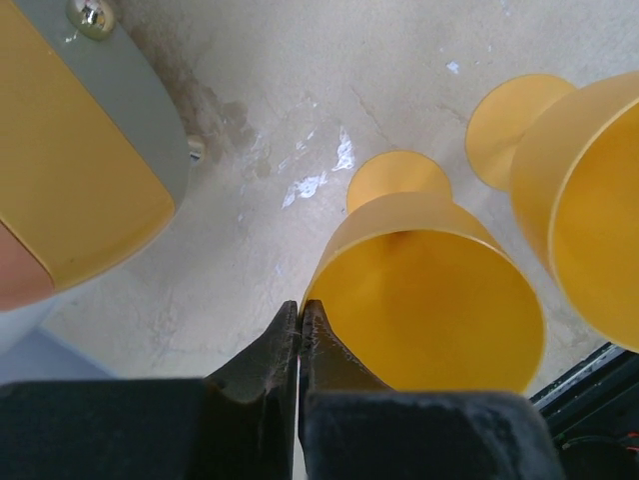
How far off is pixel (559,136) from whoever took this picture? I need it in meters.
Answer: 0.115
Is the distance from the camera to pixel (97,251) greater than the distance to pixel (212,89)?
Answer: No.
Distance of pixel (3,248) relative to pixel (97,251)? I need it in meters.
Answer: 0.032
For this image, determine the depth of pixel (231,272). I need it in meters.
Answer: 0.329
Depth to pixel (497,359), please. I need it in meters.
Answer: 0.148
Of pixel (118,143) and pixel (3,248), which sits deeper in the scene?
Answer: pixel (118,143)
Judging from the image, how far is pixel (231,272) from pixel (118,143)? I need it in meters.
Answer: 0.161
